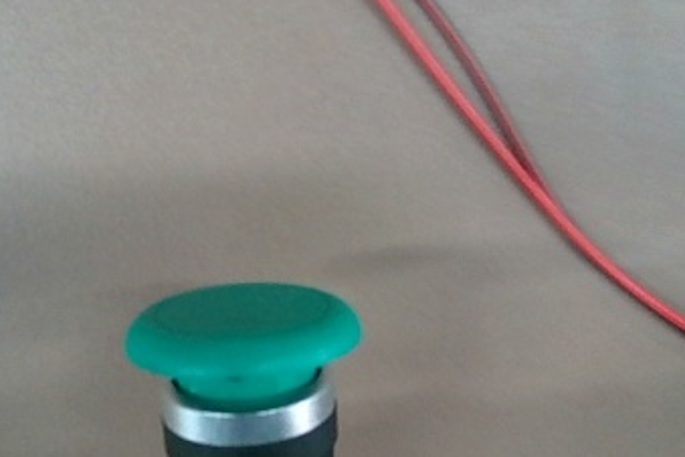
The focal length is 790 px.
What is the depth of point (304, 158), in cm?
18.3
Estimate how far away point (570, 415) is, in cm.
19.5
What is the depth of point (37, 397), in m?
0.198
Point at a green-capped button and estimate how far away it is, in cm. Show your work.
Position in the image: (249, 344)
Edge pixels: (126, 347), (352, 347)
Apparent size = 352 - 126 = 226 px
True size ≈ 3.9 cm
Depth = focal length × true size / apparent size = 790 × 3.9 / 226 = 13.6 cm
